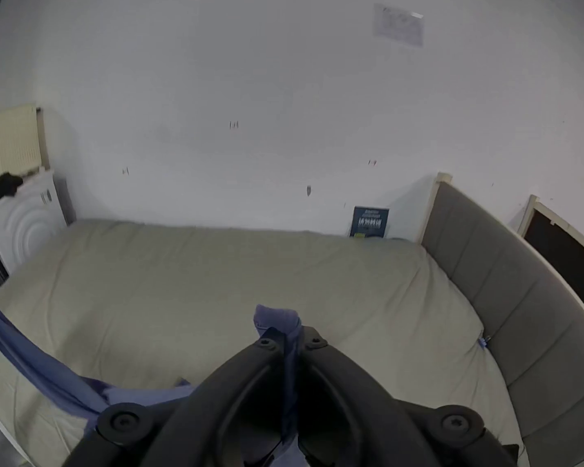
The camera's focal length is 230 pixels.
what depth is pixel (246, 267) at
Report lengths in m. Tell me briefly.
Answer: Pixel (246, 267) lies at roughly 0.830 meters from the camera.
Okay, pixel (384, 293) versus pixel (450, 368): which one's closer to the camera? Answer in a sentence.
Answer: From the camera's viewpoint, the closer of pixel (384, 293) and pixel (450, 368) is pixel (450, 368).
Estimate the distance between the camera and pixel (321, 266). Report lengths in m. Tell me briefly.
Answer: The image puts pixel (321, 266) at a depth of 0.854 meters.
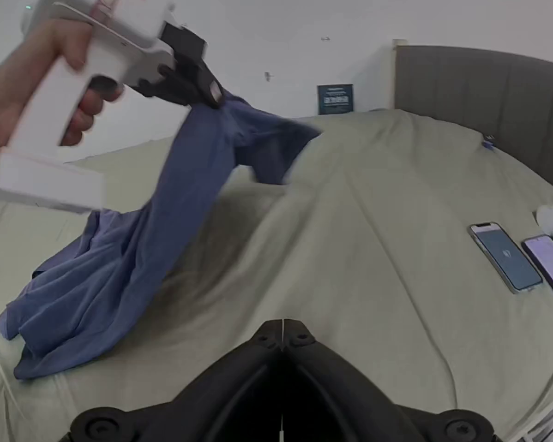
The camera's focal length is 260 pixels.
what depth is pixel (473, 177) at
Report lengths in m. Tell me briefly.
Answer: Pixel (473, 177) lies at roughly 0.469 meters from the camera.
Okay, pixel (355, 138) versus pixel (89, 138): which one's closer to the camera? Answer in a sentence.
Answer: From the camera's viewpoint, the closer of pixel (355, 138) and pixel (89, 138) is pixel (355, 138).
Estimate the distance between the camera and pixel (190, 329). Report lengths in m. Tell me briefly.
Answer: The image puts pixel (190, 329) at a depth of 0.277 meters.
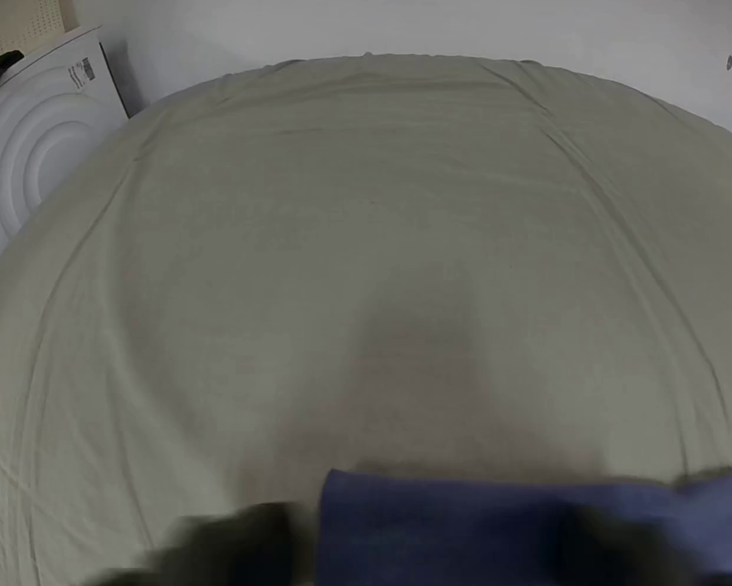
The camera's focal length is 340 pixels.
what depth is pixel (219, 376) at
Report lengths in m. Tell me briefly.
Answer: Pixel (219, 376) lies at roughly 0.156 meters from the camera.
Okay, pixel (561, 427) versus pixel (349, 74): which one's closer to the camera? Answer in a sentence.
Answer: From the camera's viewpoint, the closer of pixel (561, 427) and pixel (349, 74) is pixel (561, 427).
Estimate the distance between the camera and pixel (504, 136). Report lengths in m. Tell me briefly.
Answer: The image puts pixel (504, 136) at a depth of 0.279 meters.
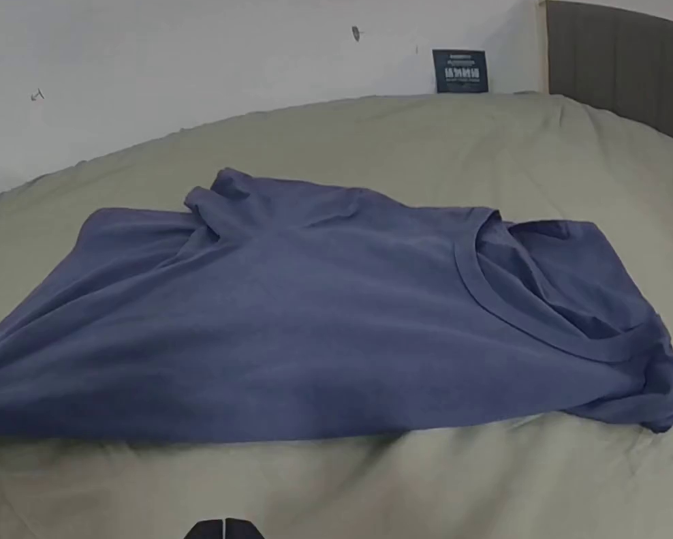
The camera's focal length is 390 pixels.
what depth is pixel (238, 411) at
Report lengths in m. Tell me briefly.
Answer: Pixel (238, 411) lies at roughly 0.228 meters from the camera.
Okay, pixel (445, 414) versus pixel (436, 497): which one's closer to the camera? Answer in a sentence.
Answer: From the camera's viewpoint, the closer of pixel (445, 414) and pixel (436, 497) is pixel (436, 497).
Estimate the distance between the camera and pixel (37, 280). Report lengths in m. Tell me briefly.
Answer: The image puts pixel (37, 280) at a depth of 0.409 meters.
